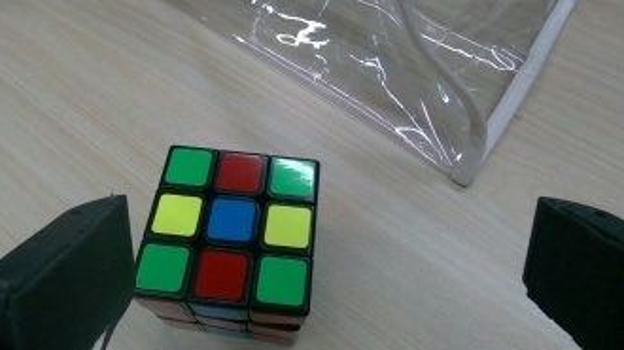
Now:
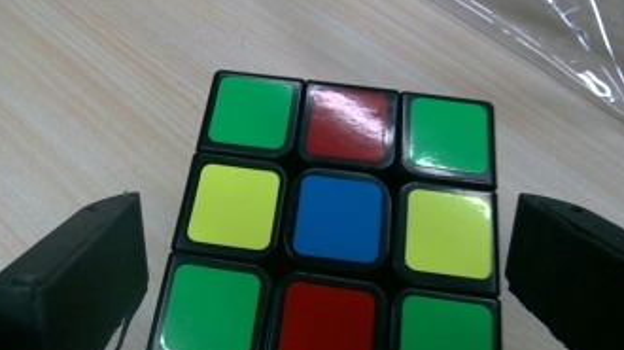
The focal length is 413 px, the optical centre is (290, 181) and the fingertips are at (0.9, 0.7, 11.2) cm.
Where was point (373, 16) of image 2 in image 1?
[284, 107]
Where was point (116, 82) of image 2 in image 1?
[106, 152]
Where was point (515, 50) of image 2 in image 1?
[375, 128]
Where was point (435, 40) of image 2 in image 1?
[327, 123]
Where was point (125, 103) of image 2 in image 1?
[112, 166]
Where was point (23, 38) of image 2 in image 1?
[41, 122]
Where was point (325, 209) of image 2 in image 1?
[225, 215]
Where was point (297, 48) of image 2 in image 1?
[233, 128]
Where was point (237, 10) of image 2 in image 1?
[192, 103]
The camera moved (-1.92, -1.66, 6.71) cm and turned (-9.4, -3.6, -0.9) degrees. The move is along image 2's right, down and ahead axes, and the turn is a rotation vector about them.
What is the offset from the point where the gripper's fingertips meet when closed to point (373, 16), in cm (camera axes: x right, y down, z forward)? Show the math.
Same point in image 1: (284, 107)
Lens distortion: small
Corrected for the turn = (284, 107) rotated by (9.4, 3.6, 0.9) degrees = (312, 34)
Disparity in x = 312 − 373 = -61 px
Pixels from centre = 312 − 290 = 22 px
Depth = (focal length × move right − pixels from centre × move ahead) / disparity = (413 × (-1.92) − 22 × 6.71) / (-61) = (-792.96 − 147.62) / (-61) = -940.58 / (-61) = 15.4 cm
Right of the camera = (x − centre x) × depth / focal length = (373 − 290) × 15.4 / 413 = 3.1 cm
Down from the camera = (y − centre y) × depth / focal length = (16 − 181) × 15.4 / 413 = -6.2 cm
Offset = (right, down, depth) − fingertips = (3.1, -6.2, 15.4) − (0.9, 0.7, 11.2) = (2.2, -6.9, 4.2) cm
If I closed now, would that point be between the fingertips? no
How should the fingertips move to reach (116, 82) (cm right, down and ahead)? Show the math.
Same point in image 1: (106, 152)
Lens distortion: small
Corrected for the turn = (106, 152) rotated by (9.4, 3.6, 0.9) degrees = (133, 81)
Disparity in x = 133 − 116 = 17 px
Pixels from centre = 133 − 290 = -157 px
Depth = (focal length × move right − pixels from centre × move ahead) / disparity = (413 × (-1.92) − (-157) × 6.71) / 17 = (-792.96 − (-1053.47)) / 17 = 260.51 / 17 = 15.3 cm
Right of the camera = (x − centre x) × depth / focal length = (116 − 290) × 15.3 / 413 = -6.4 cm
Down from the camera = (y − centre y) × depth / focal length = (82 − 181) × 15.3 / 413 = -3.7 cm
Offset = (right, down, depth) − fingertips = (-6.4, -3.7, 15.3) − (0.9, 0.7, 11.2) = (-7.3, -4.4, 4.1) cm
If I closed now, would that point be between the fingertips? no
